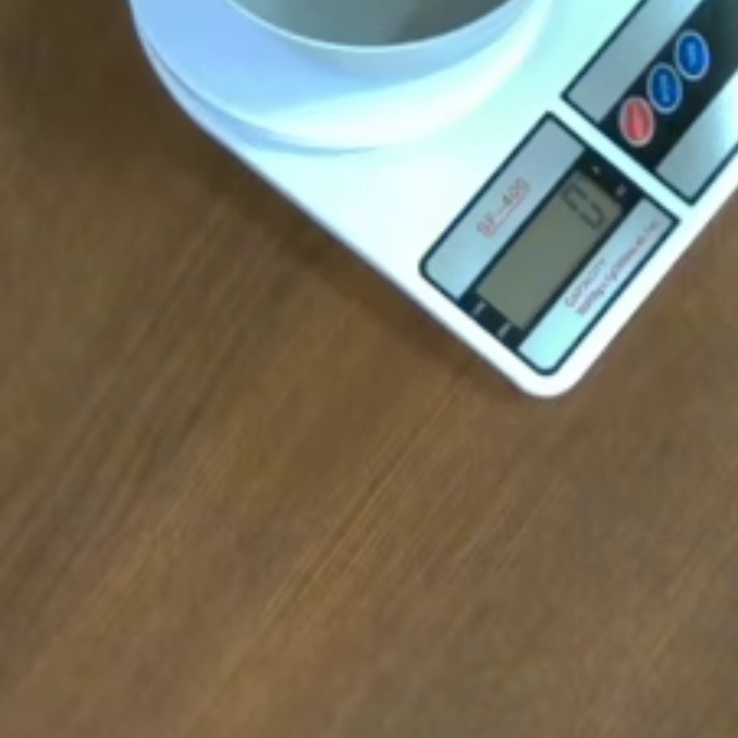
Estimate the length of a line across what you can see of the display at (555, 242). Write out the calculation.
True size: about 5.2 cm
Edge pixels: (500, 309), (603, 186)
Size in the image = sqrt((603 - 500)^2 + (309 - 186)^2) = 160 px
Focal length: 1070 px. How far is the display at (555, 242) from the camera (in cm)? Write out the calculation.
Distance = focal length * true size / size in the image = 1070 * 5.2 / 160 = 34.8 cm
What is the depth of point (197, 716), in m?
0.34
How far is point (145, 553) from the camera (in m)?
0.35
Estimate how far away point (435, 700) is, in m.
0.34
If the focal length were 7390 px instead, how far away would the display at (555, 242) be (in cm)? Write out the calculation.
Distance = focal length * true size / size in the image = 7390 * 5.2 / 160 = 240.2 cm
